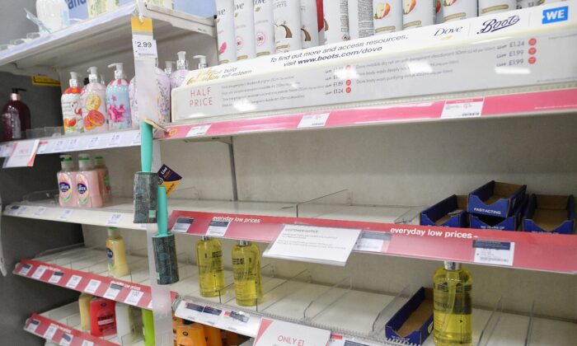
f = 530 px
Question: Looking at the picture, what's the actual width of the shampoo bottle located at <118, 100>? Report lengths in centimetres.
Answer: The shampoo bottle located at <118, 100>: about 7.1 centimetres.

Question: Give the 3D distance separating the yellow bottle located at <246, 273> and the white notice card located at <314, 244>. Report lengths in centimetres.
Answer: The distance is about 36.0 centimetres.

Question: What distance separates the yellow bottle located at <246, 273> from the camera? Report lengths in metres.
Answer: Around 1.480 metres.

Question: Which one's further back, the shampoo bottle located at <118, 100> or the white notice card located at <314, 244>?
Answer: The shampoo bottle, I'd say.

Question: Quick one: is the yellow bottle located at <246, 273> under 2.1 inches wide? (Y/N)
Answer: N

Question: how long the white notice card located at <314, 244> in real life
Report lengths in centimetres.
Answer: Somewhere around 19.4 centimetres.

